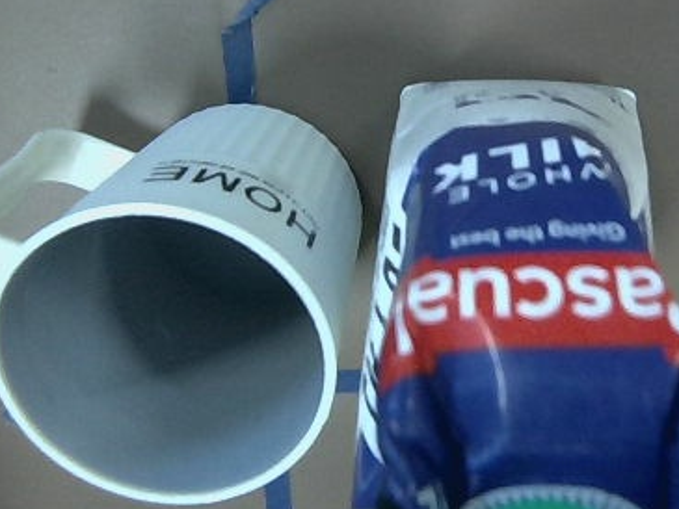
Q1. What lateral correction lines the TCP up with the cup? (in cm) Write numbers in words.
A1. Eleven centimetres to the left

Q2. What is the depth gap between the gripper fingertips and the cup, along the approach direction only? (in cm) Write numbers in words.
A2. Eleven centimetres

